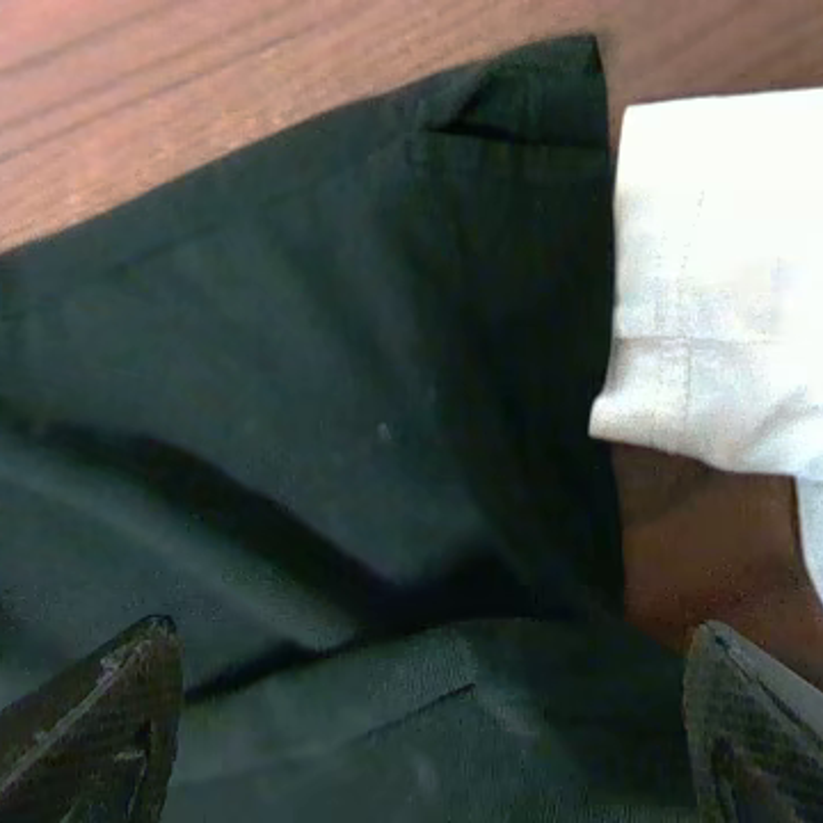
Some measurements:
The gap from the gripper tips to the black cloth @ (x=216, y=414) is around 121 mm.
